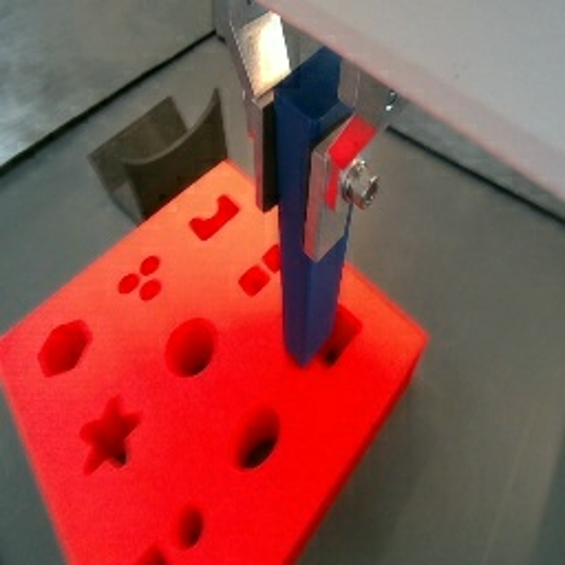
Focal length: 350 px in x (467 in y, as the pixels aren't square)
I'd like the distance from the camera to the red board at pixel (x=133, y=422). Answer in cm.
23.0
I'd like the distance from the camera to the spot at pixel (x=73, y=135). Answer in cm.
47.7
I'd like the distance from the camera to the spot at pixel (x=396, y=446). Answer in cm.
25.7
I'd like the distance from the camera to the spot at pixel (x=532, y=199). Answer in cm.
36.3
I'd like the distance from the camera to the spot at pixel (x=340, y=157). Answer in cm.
11.2
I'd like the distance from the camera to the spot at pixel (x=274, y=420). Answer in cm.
23.2
